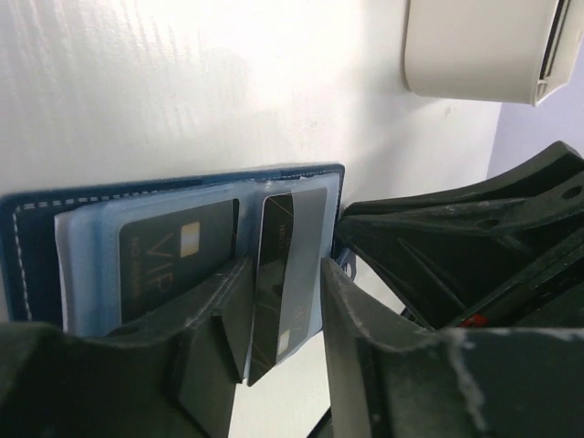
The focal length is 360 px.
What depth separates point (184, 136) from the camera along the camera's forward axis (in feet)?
0.392

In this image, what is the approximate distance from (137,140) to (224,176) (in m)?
0.037

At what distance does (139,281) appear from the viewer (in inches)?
4.09

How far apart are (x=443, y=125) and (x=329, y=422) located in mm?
290

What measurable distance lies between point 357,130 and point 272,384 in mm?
159

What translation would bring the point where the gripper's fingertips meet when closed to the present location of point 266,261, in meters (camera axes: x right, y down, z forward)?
(-0.006, 0.001, 0.001)

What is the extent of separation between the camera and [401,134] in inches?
10.44

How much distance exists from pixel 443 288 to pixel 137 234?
15.4 centimetres

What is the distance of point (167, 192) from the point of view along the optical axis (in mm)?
115

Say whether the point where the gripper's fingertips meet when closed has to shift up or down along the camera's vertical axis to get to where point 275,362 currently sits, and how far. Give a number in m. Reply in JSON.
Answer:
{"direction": "down", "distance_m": 0.053}

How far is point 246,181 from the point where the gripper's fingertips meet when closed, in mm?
36

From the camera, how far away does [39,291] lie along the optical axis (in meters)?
0.095

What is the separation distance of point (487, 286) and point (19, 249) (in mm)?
187

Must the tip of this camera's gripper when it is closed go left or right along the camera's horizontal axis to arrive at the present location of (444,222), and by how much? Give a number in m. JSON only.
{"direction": "right", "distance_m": 0.082}

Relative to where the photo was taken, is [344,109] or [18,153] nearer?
[18,153]

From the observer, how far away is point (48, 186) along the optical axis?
0.301ft

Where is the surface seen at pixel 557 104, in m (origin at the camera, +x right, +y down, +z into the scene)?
(0.408, -0.180, 0.540)

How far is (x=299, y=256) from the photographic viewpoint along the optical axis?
172 mm

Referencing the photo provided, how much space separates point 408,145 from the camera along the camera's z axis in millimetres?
281

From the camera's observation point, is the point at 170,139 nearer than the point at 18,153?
No

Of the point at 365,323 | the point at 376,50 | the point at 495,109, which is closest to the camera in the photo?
the point at 365,323

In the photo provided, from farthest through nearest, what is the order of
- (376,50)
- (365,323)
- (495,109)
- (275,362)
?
(495,109) → (376,50) → (275,362) → (365,323)

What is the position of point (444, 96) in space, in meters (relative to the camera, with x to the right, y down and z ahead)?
(0.103, -0.084, 0.238)

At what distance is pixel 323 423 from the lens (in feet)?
0.963

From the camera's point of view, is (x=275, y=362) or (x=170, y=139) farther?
(x=275, y=362)

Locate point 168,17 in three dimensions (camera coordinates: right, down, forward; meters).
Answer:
(-0.036, -0.060, 0.105)

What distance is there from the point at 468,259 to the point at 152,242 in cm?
14.5
